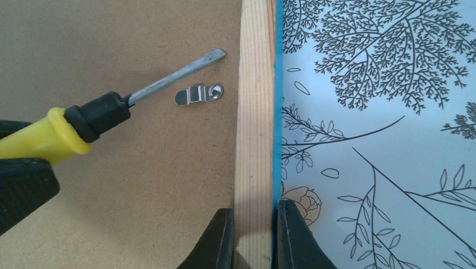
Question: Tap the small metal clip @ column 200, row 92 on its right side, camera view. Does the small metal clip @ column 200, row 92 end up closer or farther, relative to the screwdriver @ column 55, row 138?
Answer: Closer

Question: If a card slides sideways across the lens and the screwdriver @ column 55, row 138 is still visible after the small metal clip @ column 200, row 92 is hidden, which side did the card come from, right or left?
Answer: Right

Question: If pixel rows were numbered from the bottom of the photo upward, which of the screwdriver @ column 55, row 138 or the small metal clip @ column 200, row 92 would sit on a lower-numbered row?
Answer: The screwdriver

